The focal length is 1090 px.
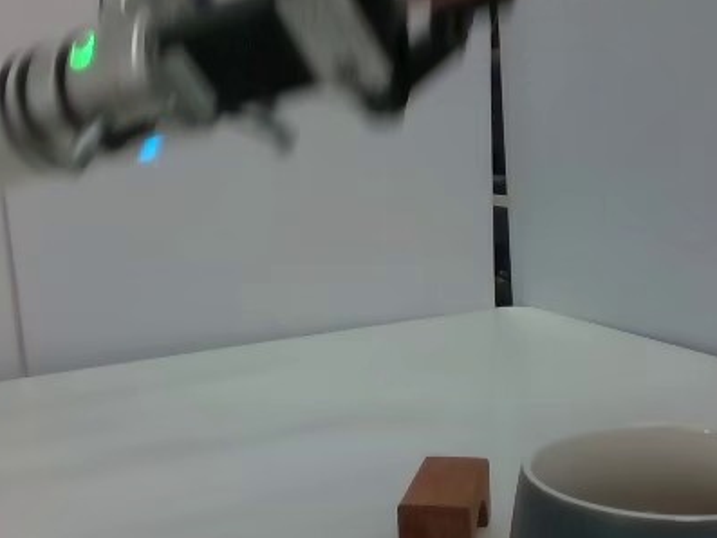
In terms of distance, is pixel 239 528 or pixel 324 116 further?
pixel 324 116

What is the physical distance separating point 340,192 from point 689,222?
28.1 centimetres

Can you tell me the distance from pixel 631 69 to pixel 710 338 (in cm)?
20.3

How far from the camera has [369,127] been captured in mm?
901

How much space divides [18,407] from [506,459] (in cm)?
34.0

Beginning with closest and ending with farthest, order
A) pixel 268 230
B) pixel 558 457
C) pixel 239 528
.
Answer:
pixel 558 457 → pixel 239 528 → pixel 268 230

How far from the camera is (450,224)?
3.100ft

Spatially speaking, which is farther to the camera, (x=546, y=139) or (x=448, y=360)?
(x=546, y=139)

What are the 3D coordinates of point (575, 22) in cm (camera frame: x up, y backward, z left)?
(18.9, -84.9, -16.6)

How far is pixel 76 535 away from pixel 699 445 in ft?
0.98

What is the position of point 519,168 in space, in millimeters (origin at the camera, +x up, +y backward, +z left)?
(86, -946, -139)

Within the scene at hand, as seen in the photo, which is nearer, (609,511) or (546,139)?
(609,511)

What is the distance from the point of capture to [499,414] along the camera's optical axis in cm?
65.9

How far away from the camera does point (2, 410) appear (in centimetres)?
72.4

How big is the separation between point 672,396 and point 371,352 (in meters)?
0.24

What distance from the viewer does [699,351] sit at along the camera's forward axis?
78.2 centimetres

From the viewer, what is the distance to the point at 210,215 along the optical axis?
86.3 centimetres

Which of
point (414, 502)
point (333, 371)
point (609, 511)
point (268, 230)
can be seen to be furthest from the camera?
point (268, 230)

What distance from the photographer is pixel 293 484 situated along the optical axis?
55.5 centimetres

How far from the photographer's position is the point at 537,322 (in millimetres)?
913

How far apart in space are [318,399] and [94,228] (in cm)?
24.2

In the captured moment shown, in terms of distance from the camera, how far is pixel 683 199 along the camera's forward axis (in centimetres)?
77.3

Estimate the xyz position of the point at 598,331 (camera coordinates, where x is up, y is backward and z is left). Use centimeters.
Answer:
(-5.0, -86.8, -19.1)
